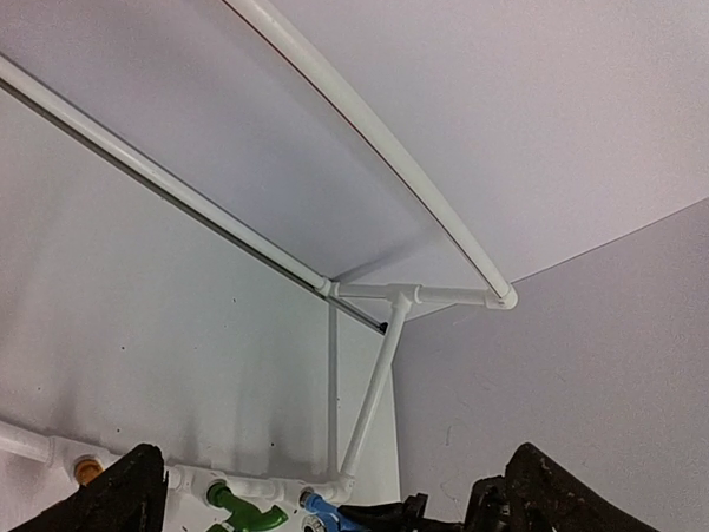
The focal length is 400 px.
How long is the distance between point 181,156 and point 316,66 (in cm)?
36.0

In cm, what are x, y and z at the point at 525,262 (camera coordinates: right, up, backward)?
(37.6, 0.8, -83.0)

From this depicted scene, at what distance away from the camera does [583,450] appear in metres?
0.623

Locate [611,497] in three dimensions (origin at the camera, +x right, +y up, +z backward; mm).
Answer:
(455, -403, -526)

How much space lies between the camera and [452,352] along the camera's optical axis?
891 millimetres

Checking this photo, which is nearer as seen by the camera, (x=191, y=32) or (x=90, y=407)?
(x=90, y=407)

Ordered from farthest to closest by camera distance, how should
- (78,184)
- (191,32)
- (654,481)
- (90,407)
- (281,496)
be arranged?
(654,481)
(281,496)
(78,184)
(191,32)
(90,407)

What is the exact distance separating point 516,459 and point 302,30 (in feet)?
1.536

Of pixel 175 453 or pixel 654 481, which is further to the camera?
pixel 654 481

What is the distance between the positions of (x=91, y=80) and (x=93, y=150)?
98 millimetres

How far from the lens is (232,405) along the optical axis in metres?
0.514

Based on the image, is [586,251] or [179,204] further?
[586,251]

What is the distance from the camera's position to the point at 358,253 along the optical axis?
2.517 ft

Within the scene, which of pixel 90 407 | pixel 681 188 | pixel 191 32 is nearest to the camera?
pixel 90 407

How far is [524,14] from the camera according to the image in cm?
39.6

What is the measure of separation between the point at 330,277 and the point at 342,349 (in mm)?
151

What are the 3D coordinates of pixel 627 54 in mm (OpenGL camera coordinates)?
(388, 296, -424)

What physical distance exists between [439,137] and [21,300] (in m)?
0.571

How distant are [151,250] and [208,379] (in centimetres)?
19.0

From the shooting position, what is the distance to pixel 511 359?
800 mm

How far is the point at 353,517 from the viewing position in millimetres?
420

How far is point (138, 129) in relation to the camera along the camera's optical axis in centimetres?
49.7

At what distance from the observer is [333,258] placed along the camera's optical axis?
2.559 feet
